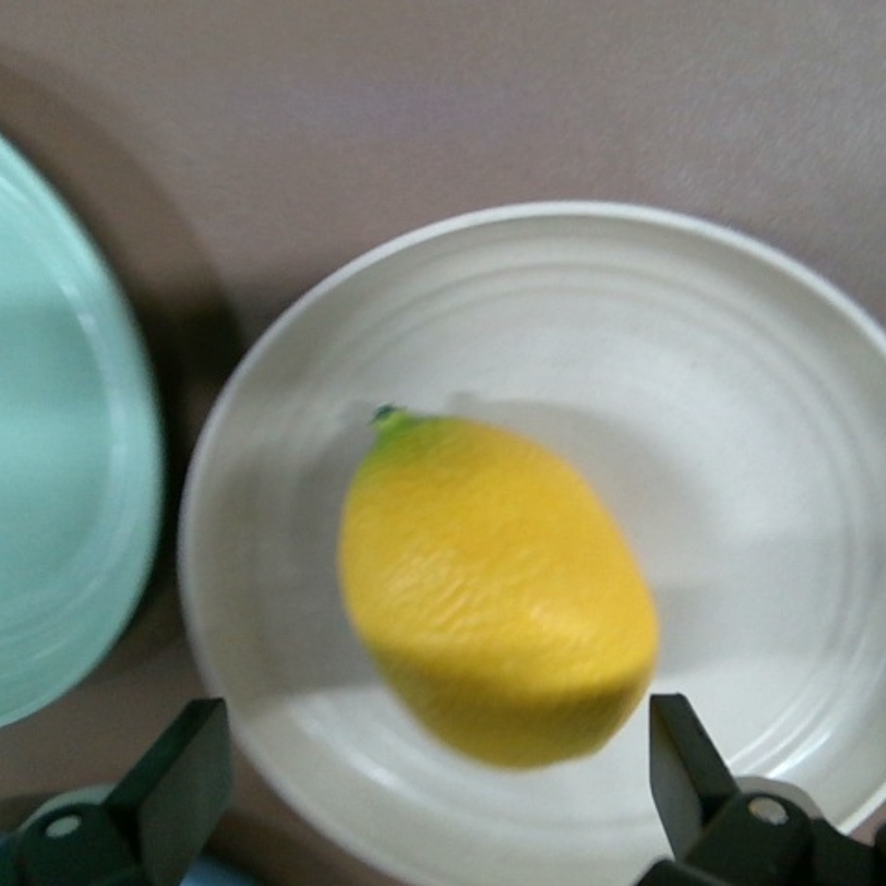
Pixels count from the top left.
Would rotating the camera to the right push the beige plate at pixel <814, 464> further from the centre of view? no
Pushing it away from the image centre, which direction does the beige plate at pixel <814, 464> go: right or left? right
